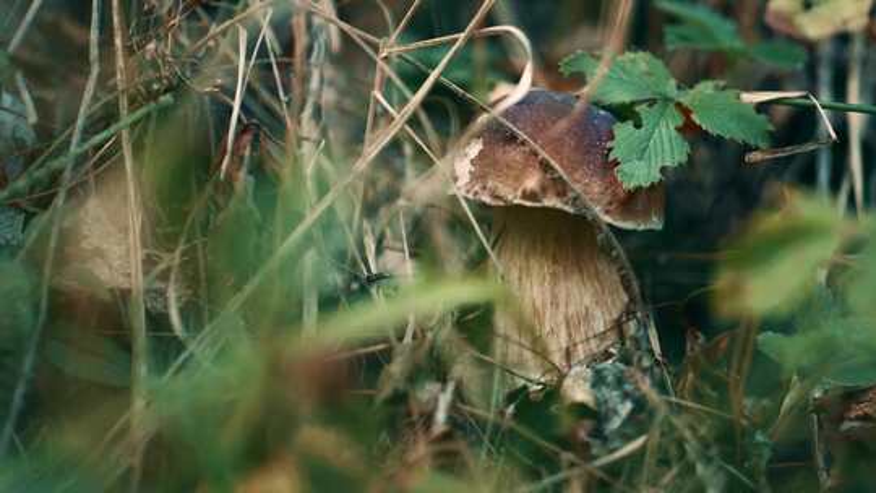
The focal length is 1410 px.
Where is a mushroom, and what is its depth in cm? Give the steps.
Pixel: (555, 232)
Edges: (542, 90), (571, 368)
Size in pixels = sqrt((571 - 542)^2 + (368 - 90)^2) = 280 px
True size ≈ 11.0 cm
Distance from the camera = focal length * true size / size in pixels = 1410 * 11.0 / 280 = 55.4 cm
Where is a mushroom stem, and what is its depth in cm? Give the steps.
Pixel: (555, 292)
Edges: (544, 208), (566, 372)
Size in pixels = sqrt((566 - 544)^2 + (372 - 208)^2) = 165 px
True size ≈ 6.7 cm
Distance from the camera = focal length * true size / size in pixels = 1410 * 6.7 / 165 = 57.3 cm
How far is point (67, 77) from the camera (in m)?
0.627
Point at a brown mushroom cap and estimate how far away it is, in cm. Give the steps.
Pixel: (570, 151)
Edges: (471, 140), (662, 195)
Size in pixels = sqrt((662 - 471)^2 + (195 - 140)^2) = 199 px
True size ≈ 7.5 cm
Distance from the camera = focal length * true size / size in pixels = 1410 * 7.5 / 199 = 53.1 cm
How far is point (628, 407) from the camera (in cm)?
47.4
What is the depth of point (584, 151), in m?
0.531
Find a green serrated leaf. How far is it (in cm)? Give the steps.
Pixel: (625, 77)
Edges: (560, 67), (677, 85)
Size in pixels = sqrt((677 - 560)^2 + (85 - 67)^2) = 118 px
True size ≈ 4.7 cm
Distance from the camera = focal length * true size / size in pixels = 1410 * 4.7 / 118 = 56.2 cm
